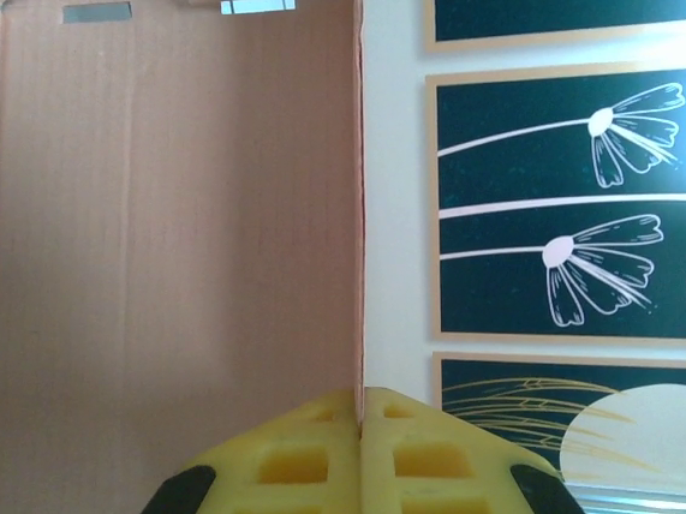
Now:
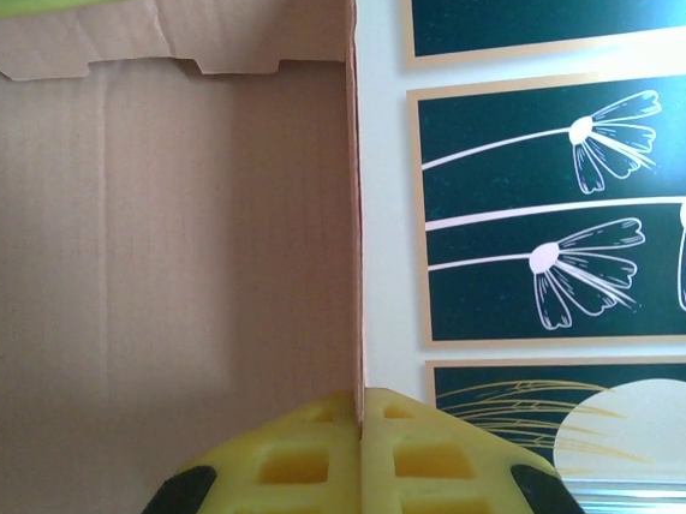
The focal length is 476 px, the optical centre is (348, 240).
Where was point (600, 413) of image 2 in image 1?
[609, 416]
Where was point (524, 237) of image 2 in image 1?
[538, 229]
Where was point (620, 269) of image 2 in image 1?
[636, 267]
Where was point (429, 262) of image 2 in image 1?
[441, 251]
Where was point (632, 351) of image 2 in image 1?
[645, 353]
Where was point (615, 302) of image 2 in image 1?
[630, 301]
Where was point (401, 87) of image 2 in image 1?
[420, 71]
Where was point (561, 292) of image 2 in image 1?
[574, 288]
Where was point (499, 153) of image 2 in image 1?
[516, 142]
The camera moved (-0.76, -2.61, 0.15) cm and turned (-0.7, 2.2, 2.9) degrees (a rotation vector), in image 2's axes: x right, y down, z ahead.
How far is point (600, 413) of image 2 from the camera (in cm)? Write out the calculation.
Match in image 1: (609, 416)
Lens distortion: small
Without the rotation = (609, 416) rotated by (0.7, -2.2, -2.9) degrees = (593, 393)
Shift in y = 393 - 413 = -20 px
Pixels from centre = 393 - 240 = 153 px
Depth = (focal length × move down - pixels from centre × move ahead) / shift = (476 × (-2.61) - 153 × 0.15) / (-20) = (-1242.36 - 22.95) / (-20) = -1265.31 / (-20) = 63.3 cm
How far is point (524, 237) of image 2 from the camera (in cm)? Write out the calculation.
Match in image 1: (538, 229)
Lens distortion: small
Without the rotation = (538, 229) rotated by (0.7, -2.2, -2.9) degrees = (516, 214)
Shift in y = 214 - 237 = -23 px
Pixels from centre = 214 - 240 = -26 px
Depth = (focal length × move down - pixels from centre × move ahead) / shift = (476 × (-2.61) - (-26) × 0.15) / (-23) = (-1242.36 - (-3.9)) / (-23) = -1238.46 / (-23) = 53.8 cm
